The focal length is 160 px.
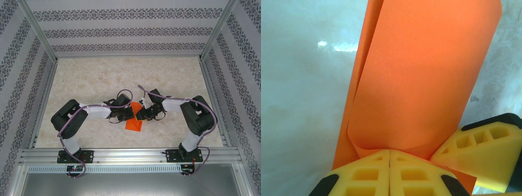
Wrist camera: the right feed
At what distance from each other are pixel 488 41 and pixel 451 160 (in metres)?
0.090

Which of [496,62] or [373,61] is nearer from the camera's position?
[373,61]

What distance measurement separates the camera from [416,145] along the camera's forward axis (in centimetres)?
10.5

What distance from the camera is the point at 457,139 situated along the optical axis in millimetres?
112

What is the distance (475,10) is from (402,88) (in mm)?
67

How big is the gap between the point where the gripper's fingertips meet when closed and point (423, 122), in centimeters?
3.0

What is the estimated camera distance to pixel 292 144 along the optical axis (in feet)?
0.211

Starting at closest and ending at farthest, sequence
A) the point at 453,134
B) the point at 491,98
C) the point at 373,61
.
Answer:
1. the point at 373,61
2. the point at 453,134
3. the point at 491,98

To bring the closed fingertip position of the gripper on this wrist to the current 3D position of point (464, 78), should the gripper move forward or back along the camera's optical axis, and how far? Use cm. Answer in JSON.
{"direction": "forward", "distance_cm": 2.0}

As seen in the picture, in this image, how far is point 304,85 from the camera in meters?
0.060

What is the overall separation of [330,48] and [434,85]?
64 millimetres

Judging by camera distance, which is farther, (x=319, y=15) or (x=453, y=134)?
(x=453, y=134)

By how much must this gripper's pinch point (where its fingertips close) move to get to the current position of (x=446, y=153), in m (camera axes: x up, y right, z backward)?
(-0.002, 0.038, -0.015)

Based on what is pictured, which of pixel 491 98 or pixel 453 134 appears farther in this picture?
pixel 491 98

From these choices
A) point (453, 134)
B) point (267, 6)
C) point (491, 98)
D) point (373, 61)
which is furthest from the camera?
point (491, 98)

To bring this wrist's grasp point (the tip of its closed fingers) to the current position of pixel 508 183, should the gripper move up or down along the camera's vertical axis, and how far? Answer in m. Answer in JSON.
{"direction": "down", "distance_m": 0.023}

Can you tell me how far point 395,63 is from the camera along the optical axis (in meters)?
0.080

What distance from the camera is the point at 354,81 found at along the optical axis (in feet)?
0.234

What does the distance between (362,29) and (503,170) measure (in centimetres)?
11.9

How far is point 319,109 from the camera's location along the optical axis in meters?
0.066

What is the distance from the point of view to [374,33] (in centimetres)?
7.0

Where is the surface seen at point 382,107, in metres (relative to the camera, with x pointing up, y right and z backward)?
(-0.004, -0.003, -0.083)

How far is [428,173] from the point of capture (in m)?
0.066

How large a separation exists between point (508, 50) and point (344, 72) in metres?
0.149

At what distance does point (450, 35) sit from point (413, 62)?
2.8 cm

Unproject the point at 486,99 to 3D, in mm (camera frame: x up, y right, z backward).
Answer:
(0, 90, -147)

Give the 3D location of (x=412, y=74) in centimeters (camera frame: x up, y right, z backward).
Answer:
(1.4, 1.3, -8.7)
